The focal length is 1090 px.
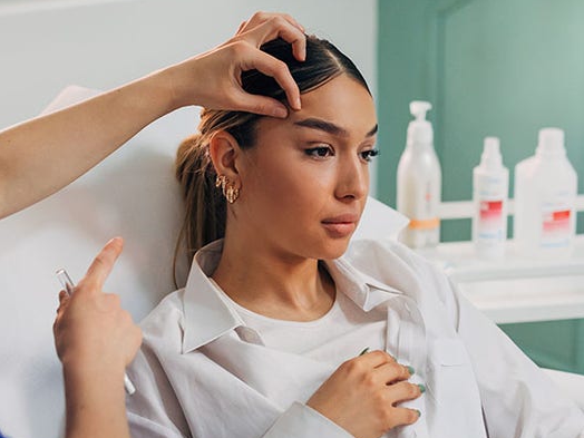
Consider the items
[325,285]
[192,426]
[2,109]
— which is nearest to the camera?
[192,426]

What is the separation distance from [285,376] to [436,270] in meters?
0.28

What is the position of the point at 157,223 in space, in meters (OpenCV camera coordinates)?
(-0.17, 0.01, 1.41)

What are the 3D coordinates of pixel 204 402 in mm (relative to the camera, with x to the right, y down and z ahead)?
(-91, 192, 1139)

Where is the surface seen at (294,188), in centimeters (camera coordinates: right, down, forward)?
(0, -3, 124)

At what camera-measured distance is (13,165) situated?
1201 millimetres

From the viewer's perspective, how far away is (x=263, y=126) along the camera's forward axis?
125 centimetres

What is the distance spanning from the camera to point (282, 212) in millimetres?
1253

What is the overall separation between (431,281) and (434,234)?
583 mm

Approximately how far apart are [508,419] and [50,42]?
53.8 inches

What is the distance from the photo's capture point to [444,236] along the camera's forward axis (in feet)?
8.58

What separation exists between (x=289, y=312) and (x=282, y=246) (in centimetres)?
9

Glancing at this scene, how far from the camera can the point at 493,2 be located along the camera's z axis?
2.40 metres

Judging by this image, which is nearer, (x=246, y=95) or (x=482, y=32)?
(x=246, y=95)

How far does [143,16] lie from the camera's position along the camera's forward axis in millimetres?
2343

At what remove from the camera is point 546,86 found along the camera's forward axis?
234cm

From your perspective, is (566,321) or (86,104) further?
(566,321)

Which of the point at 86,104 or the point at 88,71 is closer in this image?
the point at 86,104

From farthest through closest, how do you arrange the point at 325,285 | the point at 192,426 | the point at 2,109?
the point at 2,109 > the point at 325,285 > the point at 192,426

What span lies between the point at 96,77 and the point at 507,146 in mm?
913

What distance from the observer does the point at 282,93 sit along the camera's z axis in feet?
4.06

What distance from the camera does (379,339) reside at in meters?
1.28

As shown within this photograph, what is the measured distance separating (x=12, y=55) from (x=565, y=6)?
1.13 metres
